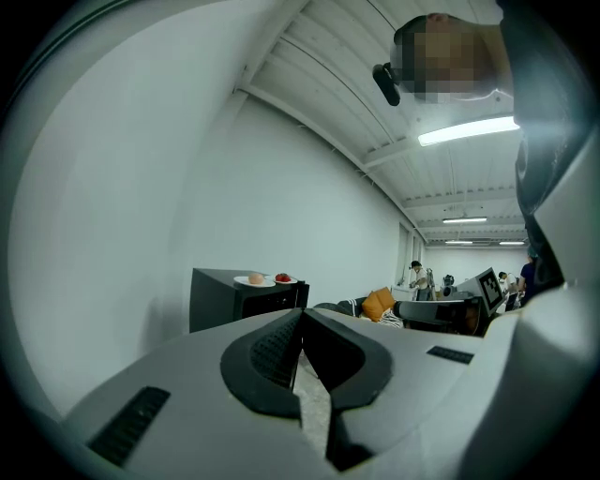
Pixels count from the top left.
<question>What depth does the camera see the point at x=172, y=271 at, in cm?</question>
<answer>76.7 cm</answer>
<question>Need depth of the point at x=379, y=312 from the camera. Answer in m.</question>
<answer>1.802 m</answer>
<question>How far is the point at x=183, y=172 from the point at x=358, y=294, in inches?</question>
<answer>97.1 in</answer>
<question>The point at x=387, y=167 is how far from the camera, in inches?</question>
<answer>78.7 in</answer>
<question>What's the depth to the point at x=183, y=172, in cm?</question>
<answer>73.9 cm</answer>
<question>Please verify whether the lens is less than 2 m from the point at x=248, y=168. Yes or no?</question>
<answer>yes</answer>
